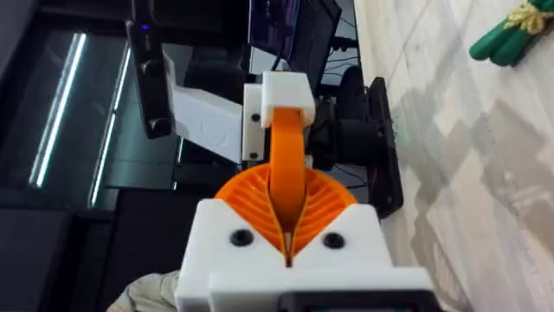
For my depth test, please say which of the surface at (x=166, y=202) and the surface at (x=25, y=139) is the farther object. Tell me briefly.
The surface at (x=25, y=139) is more distant.
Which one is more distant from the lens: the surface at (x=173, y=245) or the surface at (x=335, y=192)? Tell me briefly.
Farther: the surface at (x=173, y=245)
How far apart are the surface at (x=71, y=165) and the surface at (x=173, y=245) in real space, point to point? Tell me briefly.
1.49 m or so.
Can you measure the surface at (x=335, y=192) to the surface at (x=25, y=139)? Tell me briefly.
Roughly 3.11 m.
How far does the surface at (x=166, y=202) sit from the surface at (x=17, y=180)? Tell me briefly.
About 1.53 m, straight-line.
